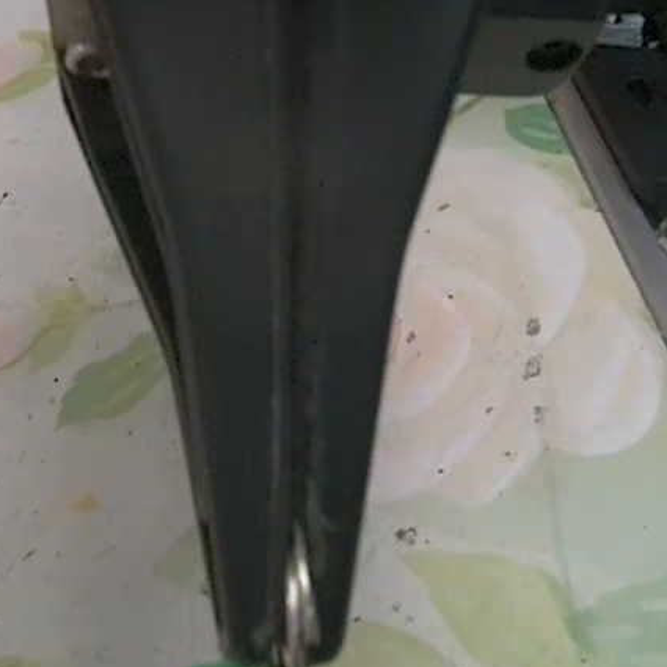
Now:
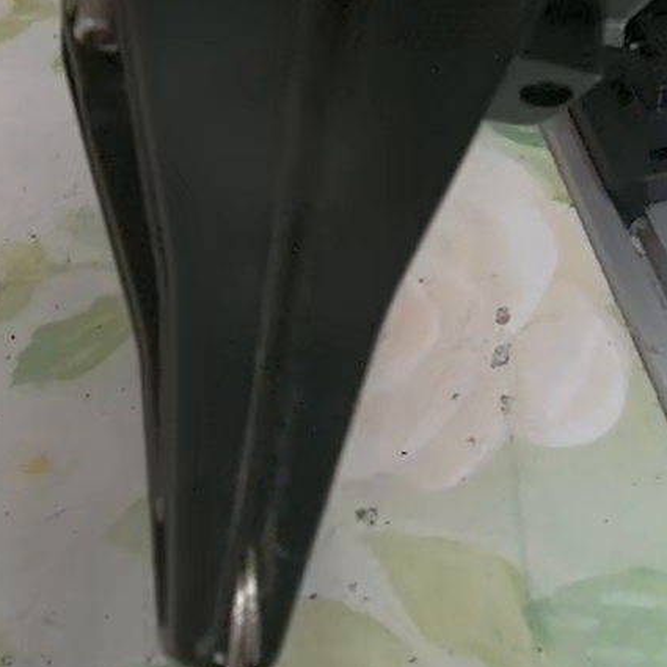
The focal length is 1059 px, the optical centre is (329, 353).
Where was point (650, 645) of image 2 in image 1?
out of view
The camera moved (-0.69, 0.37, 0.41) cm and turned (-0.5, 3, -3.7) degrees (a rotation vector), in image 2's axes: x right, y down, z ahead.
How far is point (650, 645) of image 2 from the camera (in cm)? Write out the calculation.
Match in image 1: out of view, so can't triangulate
Estimated depth ≈ 23.5 cm
